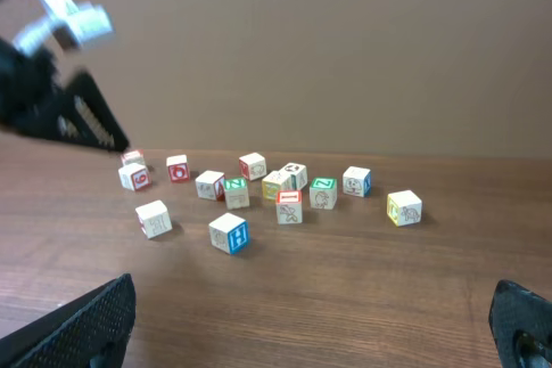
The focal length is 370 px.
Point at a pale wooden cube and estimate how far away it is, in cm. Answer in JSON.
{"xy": [153, 214], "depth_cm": 43.7}
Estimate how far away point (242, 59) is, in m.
0.601
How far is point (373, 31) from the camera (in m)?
0.547
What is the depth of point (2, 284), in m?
0.378
